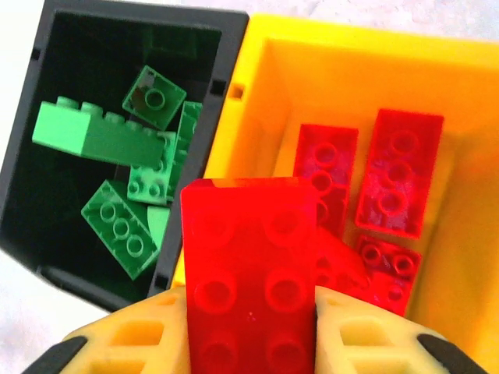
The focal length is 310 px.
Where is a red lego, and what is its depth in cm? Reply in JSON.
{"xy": [250, 229], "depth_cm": 6.7}
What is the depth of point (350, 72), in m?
0.136
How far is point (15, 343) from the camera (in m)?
0.263
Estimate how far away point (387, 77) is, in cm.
13.2
